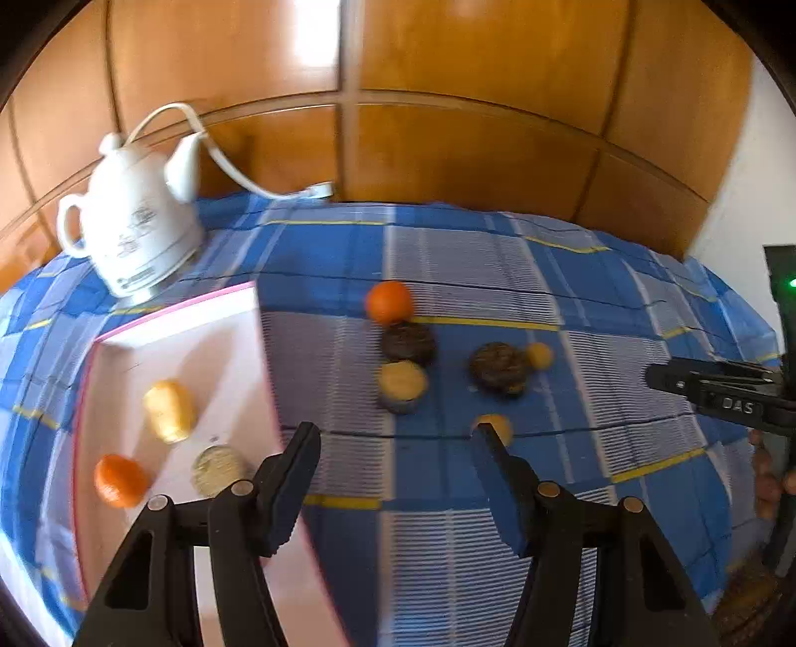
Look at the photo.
**Question:** For grasp planning: is the width of the dark round fruit at (x=407, y=342) less than 9.4 centimeters? True or false?
**Answer:** true

**Question:** As the image shows it, is the pink-rimmed white tray at (x=239, y=349) left or right of the wrinkled dark fruit at (x=499, y=367)?
**Answer:** left

**Question:** Relative to the pink-rimmed white tray at (x=239, y=349), is the dark round fruit at (x=407, y=342) on the left or the right in the image?
**Answer:** right

**Question:** To reach the yellow fruit at (x=170, y=410), does the dark round fruit at (x=407, y=342) need to go left or right, judging by the image?
**Answer:** left

